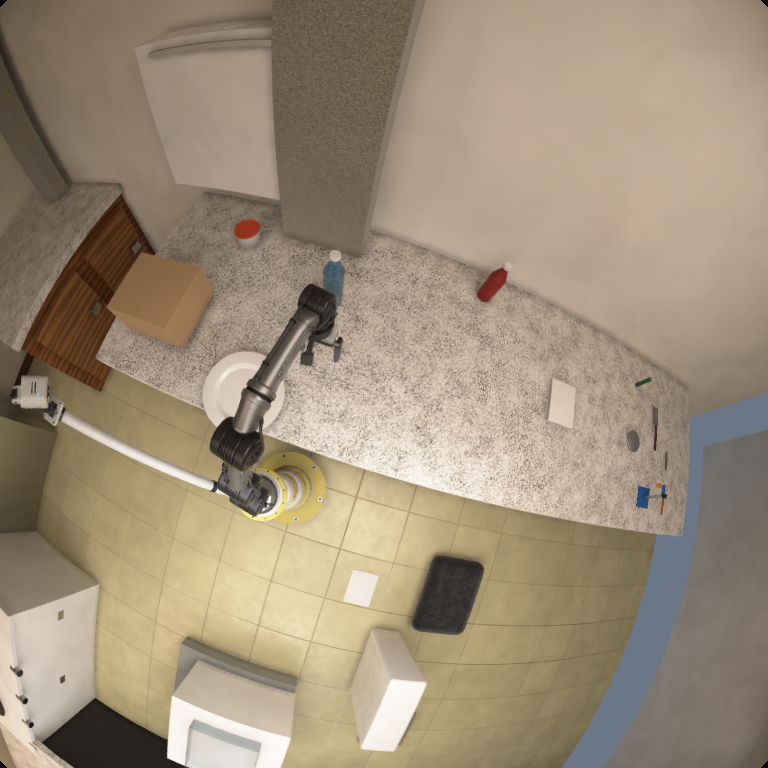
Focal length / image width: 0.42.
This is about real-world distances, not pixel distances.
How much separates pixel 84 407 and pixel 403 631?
263.8cm

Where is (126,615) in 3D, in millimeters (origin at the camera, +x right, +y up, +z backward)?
(-1714, -1541, -1271)

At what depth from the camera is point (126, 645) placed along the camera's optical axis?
1.185m

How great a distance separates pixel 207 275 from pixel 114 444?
73.4 cm

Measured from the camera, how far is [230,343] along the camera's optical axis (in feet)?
3.343

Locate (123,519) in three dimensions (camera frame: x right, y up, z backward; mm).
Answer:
(-1673, -870, -1482)

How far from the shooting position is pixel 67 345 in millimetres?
1216

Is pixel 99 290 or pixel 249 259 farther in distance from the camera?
pixel 99 290

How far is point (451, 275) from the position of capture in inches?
49.40

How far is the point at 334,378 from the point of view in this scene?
1047 millimetres

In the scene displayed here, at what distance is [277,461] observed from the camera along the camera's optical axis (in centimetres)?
175.4

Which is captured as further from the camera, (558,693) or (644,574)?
(644,574)

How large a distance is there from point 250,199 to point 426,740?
11.656 feet

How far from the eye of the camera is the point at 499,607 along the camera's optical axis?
1728 mm

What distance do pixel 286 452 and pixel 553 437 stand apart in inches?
54.76

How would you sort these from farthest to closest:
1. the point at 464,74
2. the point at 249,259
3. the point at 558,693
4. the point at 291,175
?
the point at 558,693, the point at 249,259, the point at 291,175, the point at 464,74

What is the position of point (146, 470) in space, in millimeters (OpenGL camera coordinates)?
(-1496, -545, -1613)

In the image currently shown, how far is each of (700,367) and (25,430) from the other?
163.46 inches

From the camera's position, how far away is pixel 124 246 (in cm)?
143.1

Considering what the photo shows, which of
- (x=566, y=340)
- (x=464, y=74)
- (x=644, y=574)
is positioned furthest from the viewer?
(x=644, y=574)

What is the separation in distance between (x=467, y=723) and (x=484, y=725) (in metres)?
0.173

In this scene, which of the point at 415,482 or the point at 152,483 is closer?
the point at 415,482

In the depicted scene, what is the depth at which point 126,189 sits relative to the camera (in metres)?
1.202
